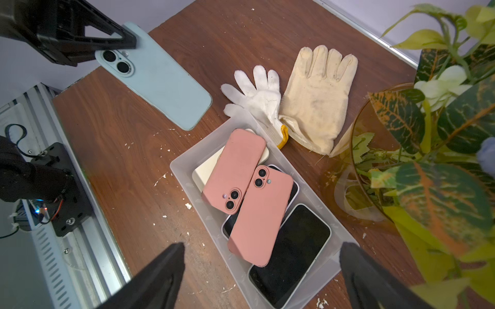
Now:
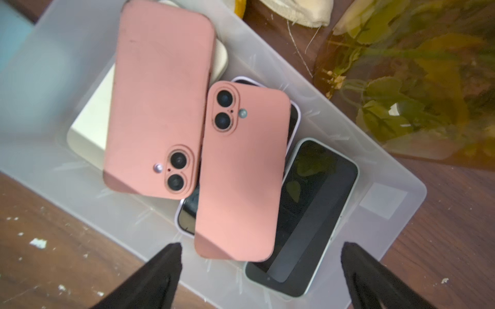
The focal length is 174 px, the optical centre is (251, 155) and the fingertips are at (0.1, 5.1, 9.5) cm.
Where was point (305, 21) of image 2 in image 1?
[316, 151]
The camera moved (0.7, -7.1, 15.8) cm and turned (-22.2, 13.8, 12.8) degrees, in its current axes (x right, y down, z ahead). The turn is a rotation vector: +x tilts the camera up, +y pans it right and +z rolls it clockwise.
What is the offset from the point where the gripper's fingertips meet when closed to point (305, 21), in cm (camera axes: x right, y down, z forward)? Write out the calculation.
Match in image 1: (316, 151)
Lens distortion: small, but non-square pixels can throw off triangulation
Depth by eye: about 18.1 cm
Right of the camera: about 5.6 cm
Down from the camera: about -13.0 cm
Offset = (right, down, depth) - fingertips = (5.6, -13.0, 18.1) - (0.1, 5.1, 9.5) = (5.5, -18.1, 8.6) cm
Between the fingers? no
